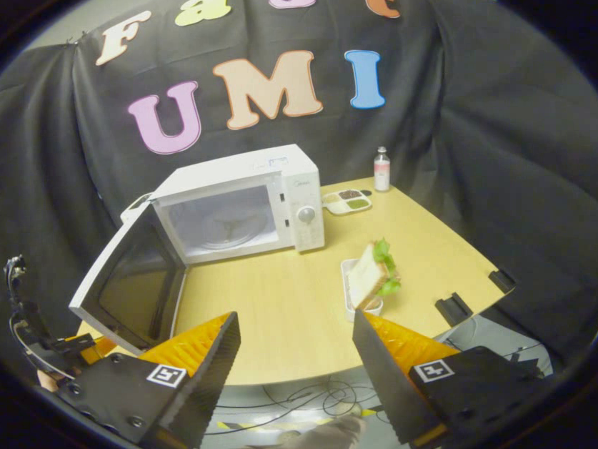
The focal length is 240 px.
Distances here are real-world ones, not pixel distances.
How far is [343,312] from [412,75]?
103.1 cm

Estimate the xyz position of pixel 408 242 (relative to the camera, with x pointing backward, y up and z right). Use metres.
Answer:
(-0.581, -0.057, 0.301)

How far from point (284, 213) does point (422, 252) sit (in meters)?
0.38

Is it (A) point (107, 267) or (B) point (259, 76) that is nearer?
(A) point (107, 267)

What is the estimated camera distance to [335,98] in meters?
0.74

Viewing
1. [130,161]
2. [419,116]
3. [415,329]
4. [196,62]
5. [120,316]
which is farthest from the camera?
[419,116]

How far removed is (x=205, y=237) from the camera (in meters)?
0.66

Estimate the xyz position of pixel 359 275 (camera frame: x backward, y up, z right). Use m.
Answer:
(-0.440, -0.116, 0.121)

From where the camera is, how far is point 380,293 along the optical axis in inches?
14.53

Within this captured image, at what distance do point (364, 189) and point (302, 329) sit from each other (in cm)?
67.2

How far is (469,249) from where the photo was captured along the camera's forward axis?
50.0cm

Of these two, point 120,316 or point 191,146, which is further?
point 191,146

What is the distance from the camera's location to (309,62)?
0.63 meters

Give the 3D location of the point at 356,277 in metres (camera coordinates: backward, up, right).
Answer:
(-0.451, -0.122, 0.119)

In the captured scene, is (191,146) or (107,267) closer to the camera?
(107,267)

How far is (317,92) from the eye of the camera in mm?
712

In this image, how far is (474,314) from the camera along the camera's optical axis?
339 millimetres

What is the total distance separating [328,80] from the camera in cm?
68.6

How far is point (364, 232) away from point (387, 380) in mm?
603

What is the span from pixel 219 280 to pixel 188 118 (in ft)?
2.14

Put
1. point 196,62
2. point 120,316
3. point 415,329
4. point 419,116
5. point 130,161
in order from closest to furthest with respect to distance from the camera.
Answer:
1. point 120,316
2. point 415,329
3. point 196,62
4. point 130,161
5. point 419,116

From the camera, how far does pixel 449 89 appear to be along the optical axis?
27.12 inches

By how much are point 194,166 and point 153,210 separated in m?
0.28
